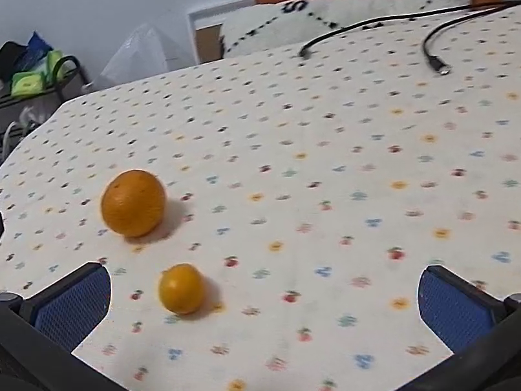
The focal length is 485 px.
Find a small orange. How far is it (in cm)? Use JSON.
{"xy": [182, 288], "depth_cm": 22.9}
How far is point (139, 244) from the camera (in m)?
0.297
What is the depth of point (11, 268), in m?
0.307
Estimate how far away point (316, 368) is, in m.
0.191
